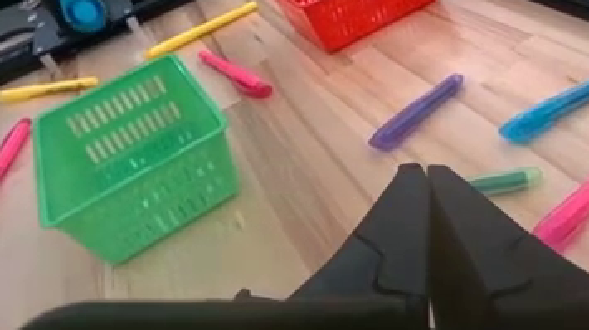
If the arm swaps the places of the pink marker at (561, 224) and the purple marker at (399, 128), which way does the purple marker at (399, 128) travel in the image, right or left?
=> Right.
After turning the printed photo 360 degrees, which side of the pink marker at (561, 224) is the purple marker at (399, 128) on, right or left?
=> Left.
